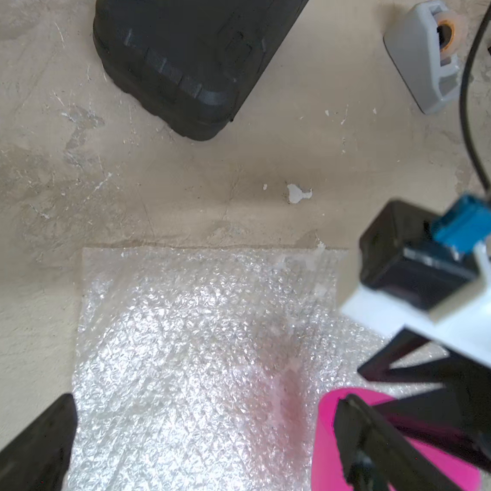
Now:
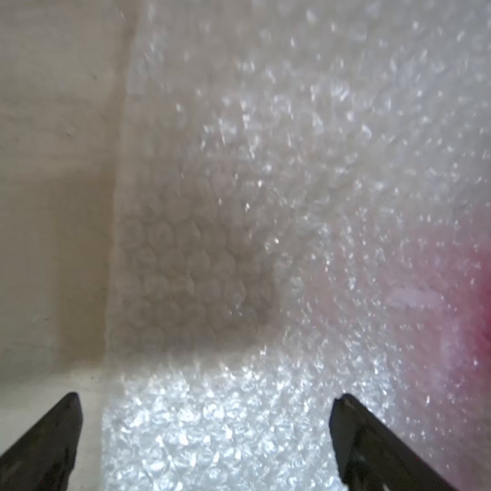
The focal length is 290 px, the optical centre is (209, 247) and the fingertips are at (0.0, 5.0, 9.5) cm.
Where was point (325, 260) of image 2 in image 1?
[181, 390]
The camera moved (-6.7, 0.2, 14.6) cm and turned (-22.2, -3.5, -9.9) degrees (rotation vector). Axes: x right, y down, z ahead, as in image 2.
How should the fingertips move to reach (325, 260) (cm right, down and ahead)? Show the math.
Same point in image 1: (181, 390)
Lens distortion: small
With the camera's turn undone = (181, 390) rotated by (22.2, 3.5, 9.9) degrees = (188, 263)
Parallax in x = 188 − 325 = -137 px
Pixels from centre = 188 − 209 = -21 px
Depth = (focal length × move right − pixels from centre × move ahead) ÷ parallax = (290 × (-6.7) − (-21) × 14.6) ÷ (-137) = (-1943 − (-306.6)) ÷ (-137) = -1636.4 ÷ (-137) = 11.9 cm
Right of the camera = (x − centre x) × depth ÷ focal length = (325 − 209) × 11.9 ÷ 290 = 4.8 cm
Down from the camera = (y − centre y) × depth ÷ focal length = (260 − 247) × 11.9 ÷ 290 = 0.5 cm
Offset = (right, down, depth) − fingertips = (4.8, 0.5, 11.9) − (0.0, 5.0, 9.5) = (4.8, -4.5, 2.4) cm
Would closing now pinch that exact spot? no
